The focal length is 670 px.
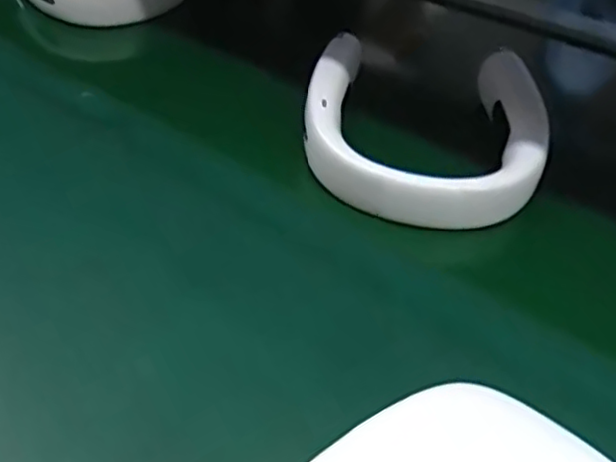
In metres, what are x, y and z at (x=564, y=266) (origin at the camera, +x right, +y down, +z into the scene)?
(0.188, 0.024, 0.536)

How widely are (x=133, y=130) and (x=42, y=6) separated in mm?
236

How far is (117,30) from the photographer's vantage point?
695 millimetres

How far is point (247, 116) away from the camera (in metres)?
0.57

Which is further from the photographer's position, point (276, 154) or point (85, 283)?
point (276, 154)

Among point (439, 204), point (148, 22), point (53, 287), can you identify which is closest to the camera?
point (53, 287)

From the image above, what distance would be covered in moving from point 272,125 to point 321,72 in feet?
0.20

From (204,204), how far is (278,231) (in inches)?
2.46

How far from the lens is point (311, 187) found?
1.709ft

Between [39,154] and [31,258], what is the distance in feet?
0.34

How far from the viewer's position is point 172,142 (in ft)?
1.78

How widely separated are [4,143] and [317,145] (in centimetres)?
25.9

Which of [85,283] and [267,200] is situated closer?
[85,283]

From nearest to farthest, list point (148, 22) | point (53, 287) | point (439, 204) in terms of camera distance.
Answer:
point (53, 287), point (439, 204), point (148, 22)

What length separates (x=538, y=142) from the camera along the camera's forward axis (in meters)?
0.52

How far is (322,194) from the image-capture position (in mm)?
519

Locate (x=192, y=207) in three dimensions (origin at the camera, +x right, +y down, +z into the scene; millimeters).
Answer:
(-91, -19, 512)

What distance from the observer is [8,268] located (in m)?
0.44

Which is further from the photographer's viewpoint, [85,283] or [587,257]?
[587,257]

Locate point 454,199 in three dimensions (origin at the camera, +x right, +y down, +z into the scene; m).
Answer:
(0.103, -0.025, 0.500)

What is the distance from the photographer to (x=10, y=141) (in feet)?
1.72

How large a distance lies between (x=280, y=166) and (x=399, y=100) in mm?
1732

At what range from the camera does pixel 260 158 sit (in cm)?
54.0
